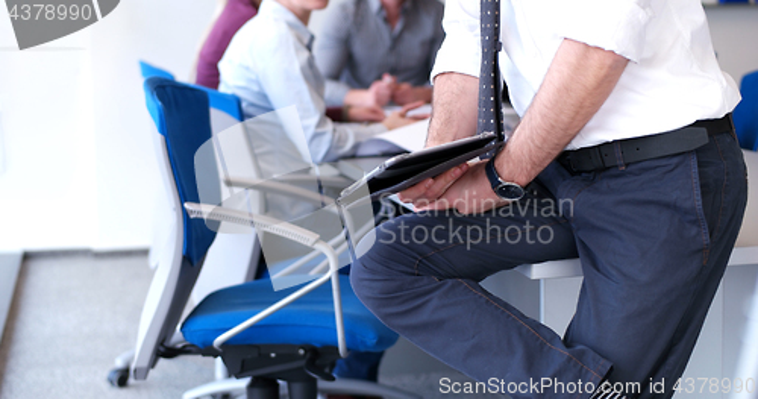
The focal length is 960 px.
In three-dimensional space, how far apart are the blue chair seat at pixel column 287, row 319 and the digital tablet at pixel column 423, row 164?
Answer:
0.56 meters
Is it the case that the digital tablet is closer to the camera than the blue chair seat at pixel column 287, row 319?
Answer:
Yep
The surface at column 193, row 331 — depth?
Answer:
1.97 meters
